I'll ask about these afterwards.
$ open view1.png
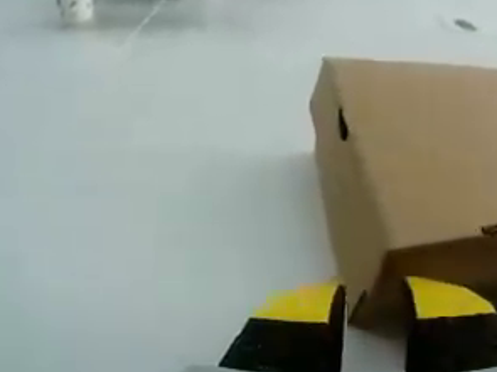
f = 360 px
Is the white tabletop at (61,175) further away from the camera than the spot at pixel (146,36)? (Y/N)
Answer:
N.
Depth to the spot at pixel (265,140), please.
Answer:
Approximately 30.6 cm.
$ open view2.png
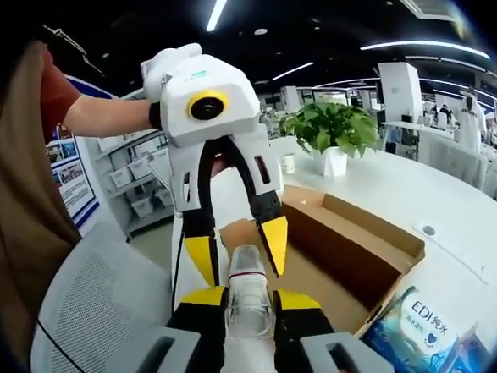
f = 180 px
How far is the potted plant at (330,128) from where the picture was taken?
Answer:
Approximately 56.8 cm.
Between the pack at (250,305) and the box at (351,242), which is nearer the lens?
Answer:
The pack.
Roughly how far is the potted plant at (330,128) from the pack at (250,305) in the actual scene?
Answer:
Approximately 63.3 cm.
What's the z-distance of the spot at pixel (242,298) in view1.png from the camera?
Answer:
Approximately 22.1 cm.
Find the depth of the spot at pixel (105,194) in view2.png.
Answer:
Approximately 174.0 cm.
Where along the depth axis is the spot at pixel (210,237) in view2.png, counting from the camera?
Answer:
Approximately 14.0 cm.
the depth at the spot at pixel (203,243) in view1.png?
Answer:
Approximately 24.7 cm.
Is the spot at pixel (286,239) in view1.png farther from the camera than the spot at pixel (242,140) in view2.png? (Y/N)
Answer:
Y.
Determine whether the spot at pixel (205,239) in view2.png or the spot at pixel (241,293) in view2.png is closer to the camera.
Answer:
The spot at pixel (241,293) in view2.png.
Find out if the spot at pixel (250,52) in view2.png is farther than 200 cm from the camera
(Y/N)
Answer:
Y.
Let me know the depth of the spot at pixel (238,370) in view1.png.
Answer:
Approximately 7.2 cm.
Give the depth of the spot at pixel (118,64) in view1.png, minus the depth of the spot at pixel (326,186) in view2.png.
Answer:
-21.3 cm.
